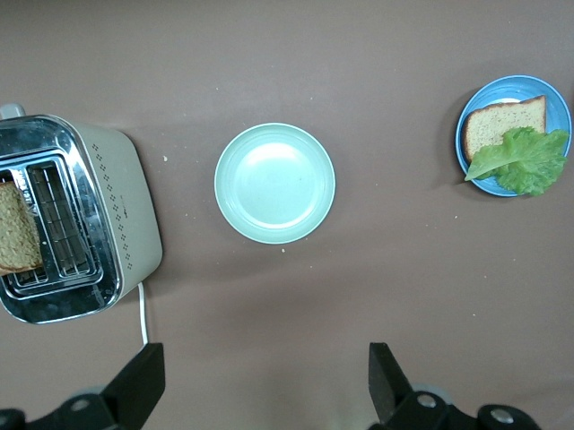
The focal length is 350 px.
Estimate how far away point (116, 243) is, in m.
0.431
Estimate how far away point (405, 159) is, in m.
0.600
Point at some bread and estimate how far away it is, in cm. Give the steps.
Location: (491, 121)
Edges: (463, 140), (546, 106)
Size in the image = sqrt((546 - 463)**2 + (140 - 106)**2) = 90 px
Real size ~ 14.7 cm
Distance = focal length * real size / size in the image = 350 * 14.7 / 90 = 57.2 cm
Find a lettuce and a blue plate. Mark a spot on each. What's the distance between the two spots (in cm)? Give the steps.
Lettuce: at (529, 160), depth ~ 56.9 cm
Blue plate: at (273, 172), depth ~ 58.6 cm
Offset across the image ~ 42.3 cm
Depth offset = 58.6 - 56.9 = 1.7 cm
Straight-line distance = sqrt(offset across the image**2 + depth offset**2) = sqrt(42.3**2 + 1.7**2) = 42.3 cm
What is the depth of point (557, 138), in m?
0.561
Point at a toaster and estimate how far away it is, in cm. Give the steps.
Location: (76, 172)
Edges: (81, 124), (81, 316)
Size in the image = 316 - 124 = 192 px
Real size ~ 23.9 cm
Distance = focal length * real size / size in the image = 350 * 23.9 / 192 = 43.6 cm
